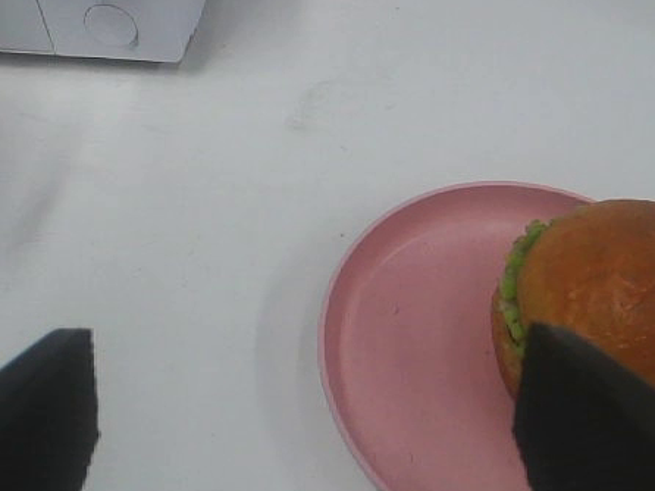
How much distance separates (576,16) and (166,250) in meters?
0.374

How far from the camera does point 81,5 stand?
18.79 inches

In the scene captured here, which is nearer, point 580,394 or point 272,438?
point 580,394

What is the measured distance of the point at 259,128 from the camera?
498 mm

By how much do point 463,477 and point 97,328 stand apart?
205 millimetres

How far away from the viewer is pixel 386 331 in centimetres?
39.6

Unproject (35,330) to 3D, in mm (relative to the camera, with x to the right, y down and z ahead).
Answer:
(-160, 46, 404)

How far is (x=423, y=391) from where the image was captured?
14.86 inches

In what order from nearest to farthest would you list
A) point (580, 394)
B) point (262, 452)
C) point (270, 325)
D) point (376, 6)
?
1. point (580, 394)
2. point (262, 452)
3. point (270, 325)
4. point (376, 6)

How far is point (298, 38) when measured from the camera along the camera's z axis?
556 millimetres

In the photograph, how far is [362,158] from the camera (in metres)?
0.483

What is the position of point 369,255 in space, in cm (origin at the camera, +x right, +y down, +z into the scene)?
(2.3, 0.5, 41.0)

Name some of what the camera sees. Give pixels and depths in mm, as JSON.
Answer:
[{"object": "round pink plate", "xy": [409, 368], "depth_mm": 385}, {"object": "burger", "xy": [636, 309], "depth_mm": 294}]

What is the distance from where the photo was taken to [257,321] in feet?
1.340

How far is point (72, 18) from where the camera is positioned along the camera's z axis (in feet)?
1.597

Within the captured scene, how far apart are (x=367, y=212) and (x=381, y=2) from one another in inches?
8.69

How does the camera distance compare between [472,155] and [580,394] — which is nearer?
[580,394]

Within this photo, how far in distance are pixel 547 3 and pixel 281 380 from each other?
1.274 feet
